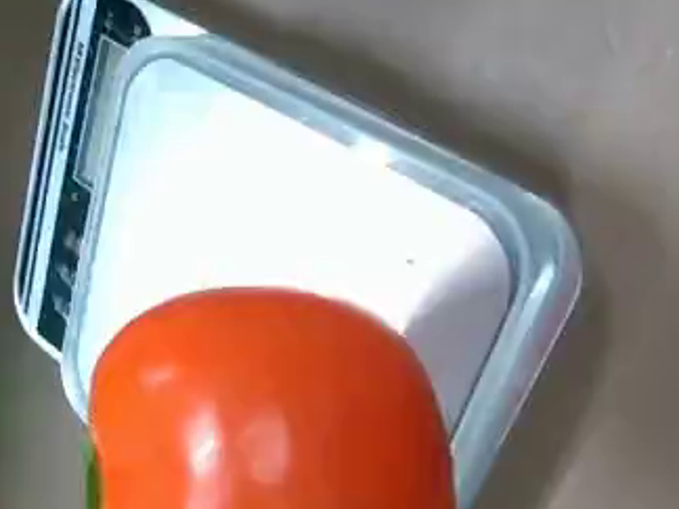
If you stretched a string from the spot at pixel (669, 47) straight to the spot at pixel (625, 109), how long would it be? (Unit: centimeters)
1.8 centimetres.
The spot at pixel (292, 19) or the spot at pixel (625, 109): which one is farther away from the camera?
A: the spot at pixel (292, 19) B: the spot at pixel (625, 109)
A
What depth would a depth sensor at the camera report for the spot at pixel (669, 47)?
A: 20.0 centimetres B: 10.3 centimetres
A
